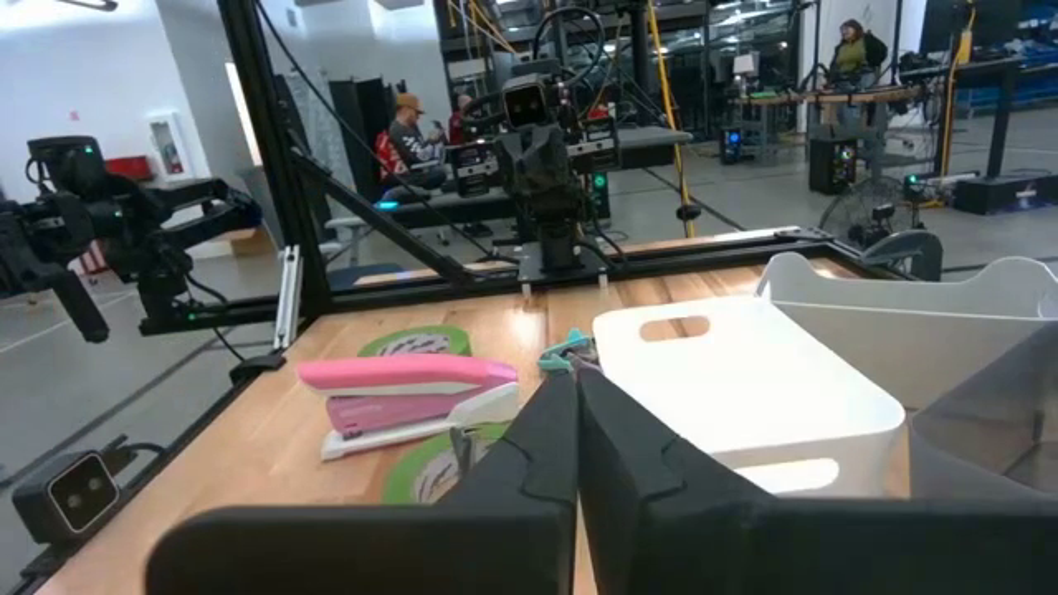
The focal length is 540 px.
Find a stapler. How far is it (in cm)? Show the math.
Pixel: (402, 397)
Edge pixels: (326, 409), (510, 368)
Apparent span = √((510 − 326)² + (409 − 368)²) = 189 px
True span ≈ 14.9 cm
Depth = focal length × true span ÷ apparent span = 540 × 14.9 ÷ 189 = 42.6 cm
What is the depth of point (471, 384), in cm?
43.4
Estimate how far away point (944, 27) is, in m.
3.660
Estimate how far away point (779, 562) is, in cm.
3.6
